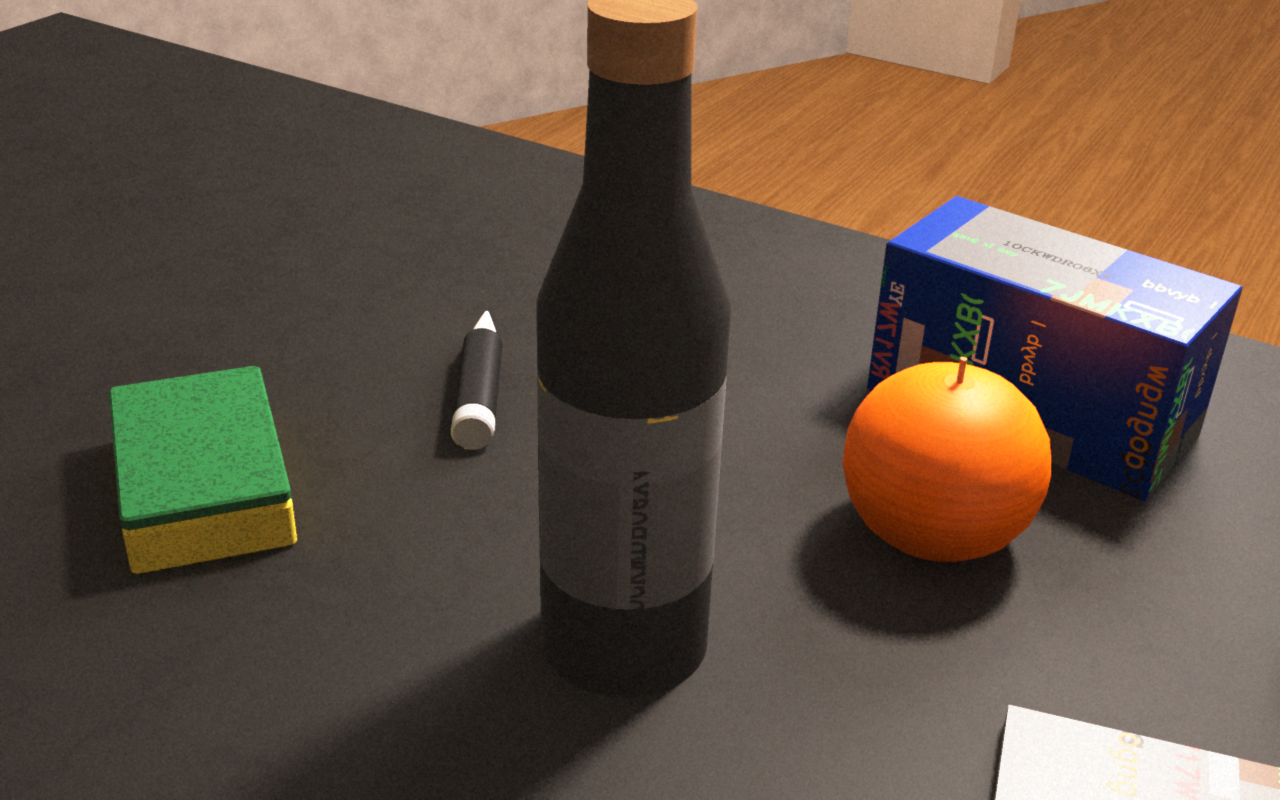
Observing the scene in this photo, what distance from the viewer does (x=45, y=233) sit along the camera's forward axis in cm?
77.2

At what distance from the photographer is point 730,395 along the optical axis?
0.656 m

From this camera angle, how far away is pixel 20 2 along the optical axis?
8.438 feet

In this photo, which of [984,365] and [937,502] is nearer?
[937,502]

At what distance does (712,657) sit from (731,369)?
7.70 inches

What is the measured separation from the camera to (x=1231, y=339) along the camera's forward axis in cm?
71.1

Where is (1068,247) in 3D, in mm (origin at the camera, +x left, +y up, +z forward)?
(-185, 66, 622)

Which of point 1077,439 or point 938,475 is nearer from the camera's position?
point 938,475

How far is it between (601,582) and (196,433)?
0.199 meters

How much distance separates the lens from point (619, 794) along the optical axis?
45.8 centimetres

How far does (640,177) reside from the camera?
404 mm

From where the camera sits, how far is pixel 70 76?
37.99 inches

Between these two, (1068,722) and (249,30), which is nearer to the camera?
(1068,722)

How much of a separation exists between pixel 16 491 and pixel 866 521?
1.115 feet

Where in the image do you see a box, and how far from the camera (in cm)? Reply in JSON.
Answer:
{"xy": [1061, 333], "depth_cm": 58.7}

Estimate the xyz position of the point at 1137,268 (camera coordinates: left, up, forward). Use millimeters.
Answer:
(-210, 55, 607)

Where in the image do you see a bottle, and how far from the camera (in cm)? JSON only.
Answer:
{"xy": [631, 374], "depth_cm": 42.2}

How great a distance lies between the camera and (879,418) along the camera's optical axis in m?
0.534

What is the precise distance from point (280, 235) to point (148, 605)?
11.83 inches
